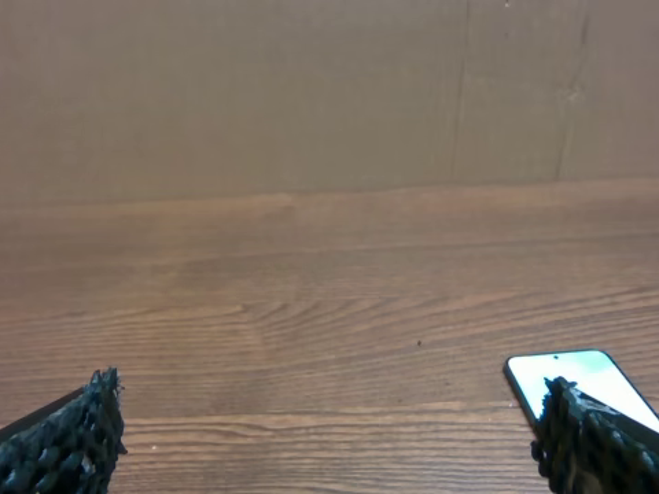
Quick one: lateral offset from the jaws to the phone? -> Right by 175 mm.
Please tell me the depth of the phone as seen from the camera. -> Approx. 309 mm.
